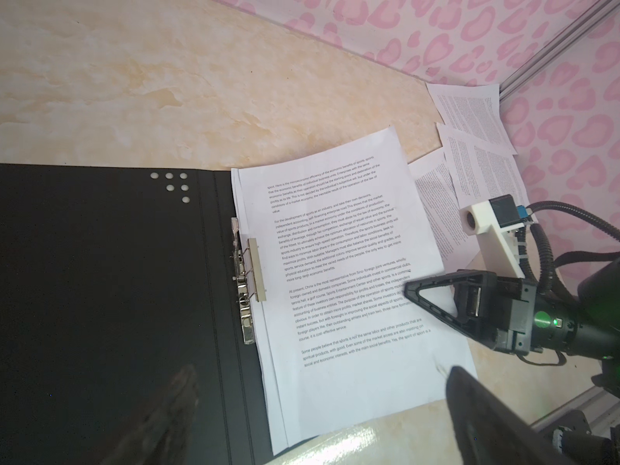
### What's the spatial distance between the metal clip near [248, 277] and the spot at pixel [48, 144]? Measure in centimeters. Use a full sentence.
The estimated distance from the spot at pixel [48, 144] to the metal clip near [248, 277] is 24.1 centimeters.

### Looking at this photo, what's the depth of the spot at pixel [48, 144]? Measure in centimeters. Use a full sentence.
The spot at pixel [48, 144] has a depth from the camera of 27.7 centimeters.

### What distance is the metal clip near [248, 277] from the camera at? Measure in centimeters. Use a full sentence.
The z-distance from the camera to the metal clip near [248, 277] is 29.5 centimeters.

